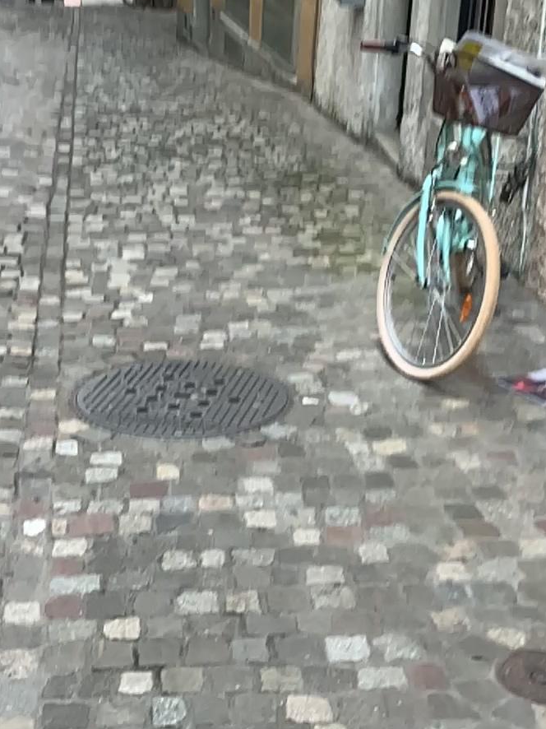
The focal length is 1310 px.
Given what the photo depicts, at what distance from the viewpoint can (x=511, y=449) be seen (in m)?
3.84

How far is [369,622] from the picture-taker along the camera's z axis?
9.84 feet

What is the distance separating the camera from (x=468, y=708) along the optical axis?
2.71 m

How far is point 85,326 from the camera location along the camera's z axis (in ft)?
15.4

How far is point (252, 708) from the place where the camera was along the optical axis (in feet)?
8.79

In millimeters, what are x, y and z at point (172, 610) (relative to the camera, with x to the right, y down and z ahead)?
(-229, 553, 3017)

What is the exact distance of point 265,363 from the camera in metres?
4.46

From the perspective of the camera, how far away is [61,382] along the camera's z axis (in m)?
4.25

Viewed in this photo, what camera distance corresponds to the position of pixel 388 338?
176 inches

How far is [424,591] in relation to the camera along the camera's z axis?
10.3ft
